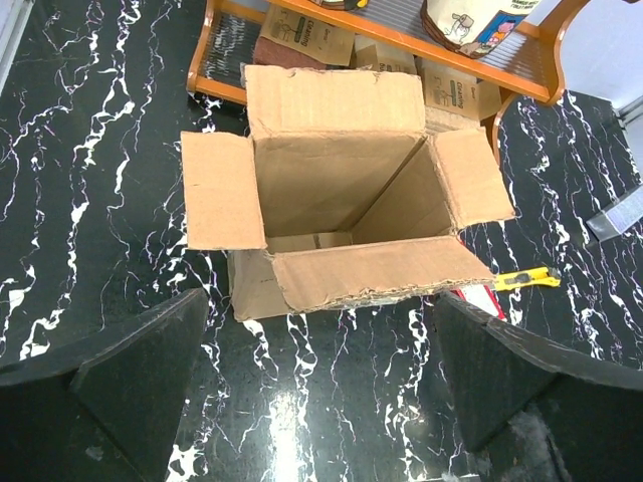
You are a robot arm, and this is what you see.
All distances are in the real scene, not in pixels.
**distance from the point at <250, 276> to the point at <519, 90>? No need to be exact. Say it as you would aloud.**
forty-five centimetres

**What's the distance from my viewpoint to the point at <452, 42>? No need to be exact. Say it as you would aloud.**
fifty centimetres

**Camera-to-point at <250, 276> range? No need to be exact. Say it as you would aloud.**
thirty-two centimetres

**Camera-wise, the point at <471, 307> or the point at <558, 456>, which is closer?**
the point at <558, 456>

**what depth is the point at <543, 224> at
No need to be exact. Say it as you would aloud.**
sixty-seven centimetres

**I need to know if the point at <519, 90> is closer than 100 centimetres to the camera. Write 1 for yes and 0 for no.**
1

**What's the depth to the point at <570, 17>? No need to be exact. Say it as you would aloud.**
fifty-four centimetres

